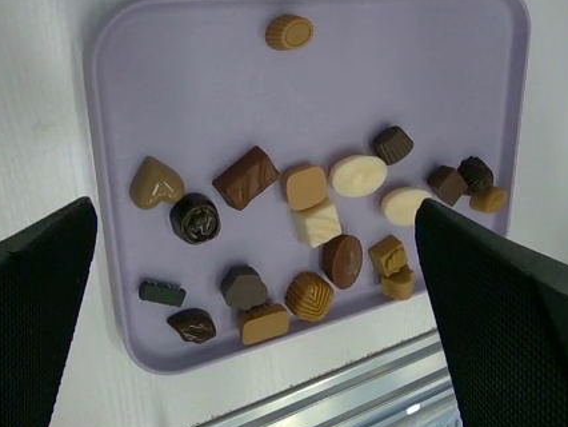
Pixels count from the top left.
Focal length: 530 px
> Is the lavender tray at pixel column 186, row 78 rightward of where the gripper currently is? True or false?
false
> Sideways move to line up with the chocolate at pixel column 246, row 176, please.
0.8 cm to the left
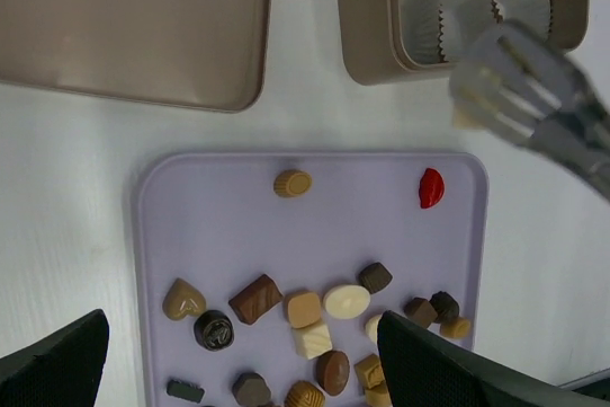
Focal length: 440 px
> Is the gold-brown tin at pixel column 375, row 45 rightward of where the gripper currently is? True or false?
true
